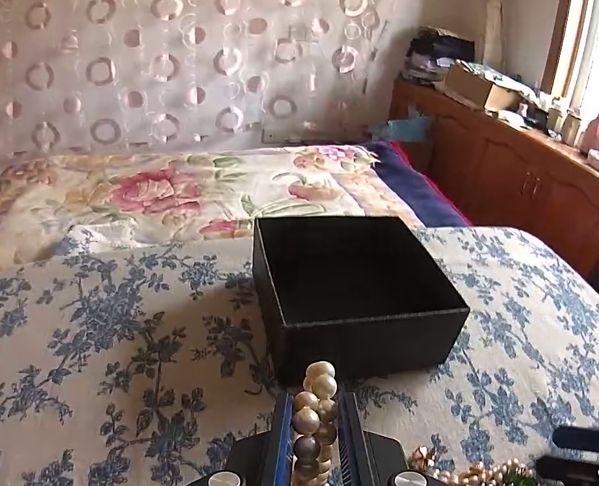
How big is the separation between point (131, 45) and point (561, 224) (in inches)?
80.61

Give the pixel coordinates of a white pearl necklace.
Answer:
(313,436)

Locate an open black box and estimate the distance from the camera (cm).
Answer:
(356,292), 34.2 cm

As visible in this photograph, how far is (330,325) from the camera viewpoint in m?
0.223

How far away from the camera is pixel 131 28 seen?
5.329 feet

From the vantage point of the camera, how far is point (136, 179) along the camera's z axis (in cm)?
117.6

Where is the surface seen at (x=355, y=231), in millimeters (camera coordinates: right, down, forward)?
(48, -10, 343)

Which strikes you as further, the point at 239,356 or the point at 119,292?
the point at 119,292

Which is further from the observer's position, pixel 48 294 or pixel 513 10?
pixel 513 10

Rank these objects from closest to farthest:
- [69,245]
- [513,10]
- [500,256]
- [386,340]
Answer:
[386,340] < [500,256] < [69,245] < [513,10]

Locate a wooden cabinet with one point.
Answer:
(544,175)

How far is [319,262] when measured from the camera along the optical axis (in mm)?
347

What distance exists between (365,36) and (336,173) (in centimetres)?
114.2

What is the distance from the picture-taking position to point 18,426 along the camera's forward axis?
0.629ft

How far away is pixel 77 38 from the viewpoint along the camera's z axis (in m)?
1.551

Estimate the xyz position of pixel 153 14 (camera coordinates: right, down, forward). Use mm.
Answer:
(-705, -1139, 1632)

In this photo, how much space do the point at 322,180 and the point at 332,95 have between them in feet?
3.478

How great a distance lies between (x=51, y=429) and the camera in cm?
19.6

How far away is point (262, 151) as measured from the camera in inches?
54.71

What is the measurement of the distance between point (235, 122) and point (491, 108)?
1.288 metres
